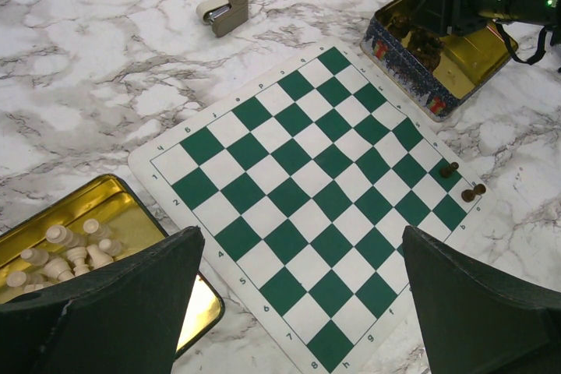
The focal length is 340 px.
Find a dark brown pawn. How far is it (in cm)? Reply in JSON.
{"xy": [469, 194], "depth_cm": 43.6}
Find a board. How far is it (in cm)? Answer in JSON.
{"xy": [297, 169], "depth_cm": 40.5}
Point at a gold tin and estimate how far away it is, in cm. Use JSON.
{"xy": [104, 200], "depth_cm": 33.7}
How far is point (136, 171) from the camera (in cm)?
36.4
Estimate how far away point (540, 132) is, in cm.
52.1
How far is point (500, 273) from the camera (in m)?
0.092
